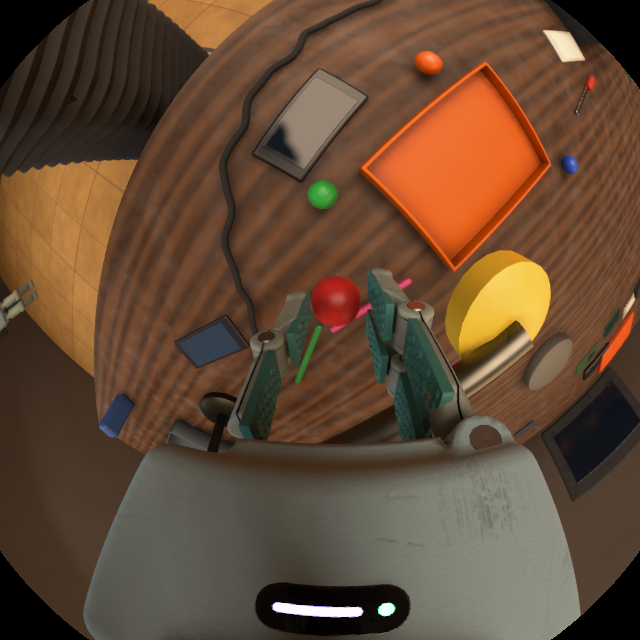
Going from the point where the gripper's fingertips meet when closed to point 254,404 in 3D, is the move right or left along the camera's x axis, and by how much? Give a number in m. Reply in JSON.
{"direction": "left", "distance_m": 0.030}

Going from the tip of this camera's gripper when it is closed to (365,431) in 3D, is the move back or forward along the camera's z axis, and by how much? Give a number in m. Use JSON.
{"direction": "forward", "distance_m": 0.036}

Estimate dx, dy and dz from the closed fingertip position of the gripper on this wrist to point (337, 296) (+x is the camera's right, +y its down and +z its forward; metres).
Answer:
(0.000, -0.013, 0.013)

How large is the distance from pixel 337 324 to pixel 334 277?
3.0cm

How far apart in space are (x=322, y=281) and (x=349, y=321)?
3.1 centimetres

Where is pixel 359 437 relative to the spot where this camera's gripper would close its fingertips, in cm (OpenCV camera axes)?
(2.0, 9.2, 3.7)

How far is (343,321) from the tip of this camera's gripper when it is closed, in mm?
22

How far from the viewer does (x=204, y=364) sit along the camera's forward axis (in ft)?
1.268

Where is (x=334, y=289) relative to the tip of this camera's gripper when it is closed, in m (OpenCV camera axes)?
(-0.002, -0.018, 0.014)

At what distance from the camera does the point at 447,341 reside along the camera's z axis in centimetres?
38.0

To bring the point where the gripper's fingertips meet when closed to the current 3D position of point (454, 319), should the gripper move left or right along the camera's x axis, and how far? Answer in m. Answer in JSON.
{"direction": "right", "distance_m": 0.083}

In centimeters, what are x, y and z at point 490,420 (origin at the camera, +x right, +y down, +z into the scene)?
(3.7, 2.2, 3.9)

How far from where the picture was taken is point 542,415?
0.625m

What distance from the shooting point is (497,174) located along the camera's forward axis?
0.219 metres

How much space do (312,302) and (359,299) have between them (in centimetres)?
3.1

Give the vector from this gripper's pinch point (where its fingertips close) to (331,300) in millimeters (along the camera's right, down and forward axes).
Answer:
(-3, -11, 14)

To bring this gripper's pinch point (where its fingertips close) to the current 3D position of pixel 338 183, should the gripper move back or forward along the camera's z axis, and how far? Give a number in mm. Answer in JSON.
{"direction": "forward", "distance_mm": 119}

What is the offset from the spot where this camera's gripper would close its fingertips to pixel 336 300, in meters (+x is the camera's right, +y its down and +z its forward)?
(0.000, -0.011, 0.013)

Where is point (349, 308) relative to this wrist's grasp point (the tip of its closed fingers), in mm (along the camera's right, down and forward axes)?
(8, -6, 16)

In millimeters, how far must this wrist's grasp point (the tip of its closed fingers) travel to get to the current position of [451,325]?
86
